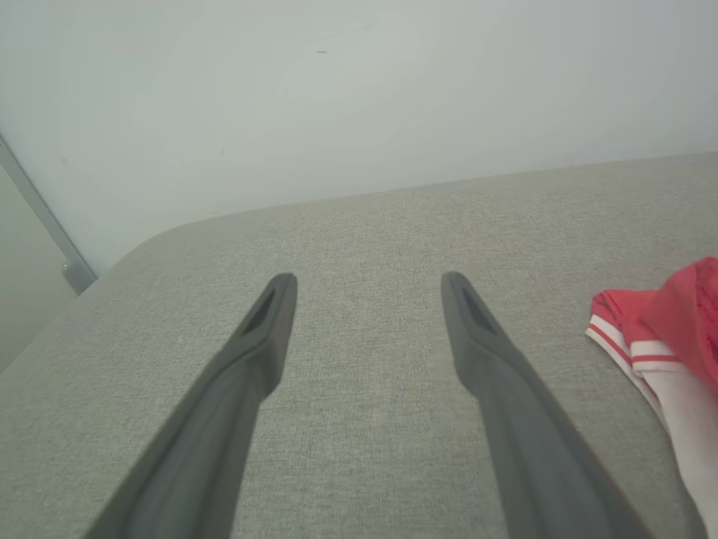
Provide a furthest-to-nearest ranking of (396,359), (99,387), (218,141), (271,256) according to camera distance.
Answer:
(218,141) → (271,256) → (99,387) → (396,359)

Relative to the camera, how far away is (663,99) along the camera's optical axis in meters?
0.50

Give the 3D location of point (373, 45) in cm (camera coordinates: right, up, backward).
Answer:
(2.2, 32.8, -51.5)

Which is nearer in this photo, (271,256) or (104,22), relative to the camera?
(271,256)

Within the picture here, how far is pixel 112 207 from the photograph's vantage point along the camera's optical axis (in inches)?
29.05

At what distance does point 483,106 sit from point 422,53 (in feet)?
0.40

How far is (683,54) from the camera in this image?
0.46 m

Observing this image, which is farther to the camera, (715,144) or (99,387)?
(715,144)

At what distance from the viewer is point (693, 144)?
528mm

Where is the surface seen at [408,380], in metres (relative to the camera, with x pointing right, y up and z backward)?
(0.030, -0.066, -0.216)

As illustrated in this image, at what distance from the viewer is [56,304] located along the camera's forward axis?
77.0 centimetres

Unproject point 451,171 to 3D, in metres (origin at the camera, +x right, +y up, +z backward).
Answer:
(0.158, 0.169, -0.605)

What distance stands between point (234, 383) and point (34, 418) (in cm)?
29.6

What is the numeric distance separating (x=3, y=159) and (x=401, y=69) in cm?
73.8

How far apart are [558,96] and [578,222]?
12.97 inches

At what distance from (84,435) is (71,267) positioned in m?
0.72

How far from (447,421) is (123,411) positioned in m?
0.21

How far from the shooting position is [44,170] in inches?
27.82

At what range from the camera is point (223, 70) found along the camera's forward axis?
56.2 cm

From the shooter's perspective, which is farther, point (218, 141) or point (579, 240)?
point (218, 141)

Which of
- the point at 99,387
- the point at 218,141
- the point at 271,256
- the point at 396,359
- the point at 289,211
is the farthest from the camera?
the point at 218,141

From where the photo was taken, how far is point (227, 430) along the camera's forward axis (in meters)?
0.07

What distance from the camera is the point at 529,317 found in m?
0.23
